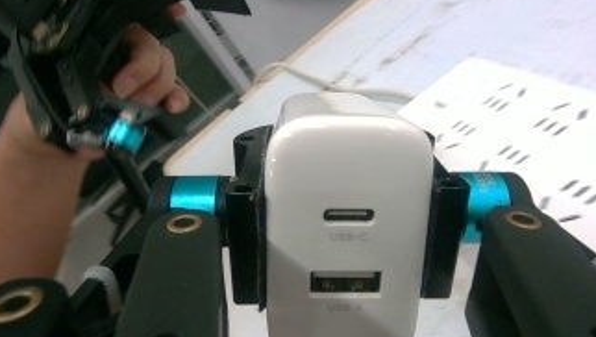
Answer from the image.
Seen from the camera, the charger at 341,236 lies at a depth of 85 millimetres.
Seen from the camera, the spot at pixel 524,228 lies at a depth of 74 millimetres.
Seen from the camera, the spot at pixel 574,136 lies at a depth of 204 millimetres.
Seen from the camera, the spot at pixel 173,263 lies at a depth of 64 millimetres.
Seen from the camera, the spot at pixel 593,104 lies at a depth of 211 millimetres.
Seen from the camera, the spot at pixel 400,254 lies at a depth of 86 millimetres.
